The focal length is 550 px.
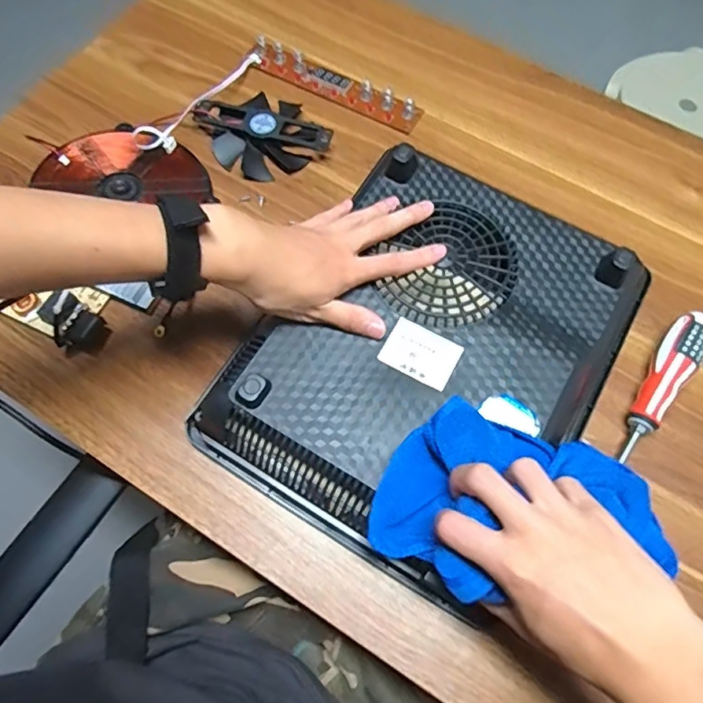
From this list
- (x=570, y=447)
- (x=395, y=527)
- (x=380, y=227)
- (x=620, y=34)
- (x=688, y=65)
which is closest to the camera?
(x=395, y=527)

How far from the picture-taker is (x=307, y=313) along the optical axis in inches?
16.12

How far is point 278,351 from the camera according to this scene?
0.419m

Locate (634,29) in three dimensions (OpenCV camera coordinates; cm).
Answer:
(100.1, -114.0, 193.6)

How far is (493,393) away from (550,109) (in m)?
0.363

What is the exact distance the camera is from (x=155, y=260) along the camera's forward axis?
0.328 metres

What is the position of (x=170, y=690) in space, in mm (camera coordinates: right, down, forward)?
(-136, 255, 411)

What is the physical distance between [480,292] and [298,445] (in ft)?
0.628

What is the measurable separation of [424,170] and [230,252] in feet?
0.753

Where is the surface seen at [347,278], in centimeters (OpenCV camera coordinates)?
(-0.3, -5.5, 41.6)

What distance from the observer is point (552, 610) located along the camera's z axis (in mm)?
280

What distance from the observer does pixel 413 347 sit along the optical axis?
42.4cm

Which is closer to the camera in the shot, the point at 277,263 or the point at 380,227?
the point at 277,263

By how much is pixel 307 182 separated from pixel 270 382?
24.2cm

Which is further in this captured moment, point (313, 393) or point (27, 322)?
point (27, 322)

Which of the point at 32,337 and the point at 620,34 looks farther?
the point at 620,34

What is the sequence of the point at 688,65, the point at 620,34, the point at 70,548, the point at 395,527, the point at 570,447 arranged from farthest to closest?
the point at 620,34, the point at 688,65, the point at 70,548, the point at 570,447, the point at 395,527

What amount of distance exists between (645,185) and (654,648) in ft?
1.508

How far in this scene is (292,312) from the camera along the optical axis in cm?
40.7

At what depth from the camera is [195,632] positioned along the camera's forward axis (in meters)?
0.483

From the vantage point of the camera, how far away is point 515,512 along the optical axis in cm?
30.2

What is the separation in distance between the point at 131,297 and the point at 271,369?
0.518 ft

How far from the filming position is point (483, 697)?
379mm
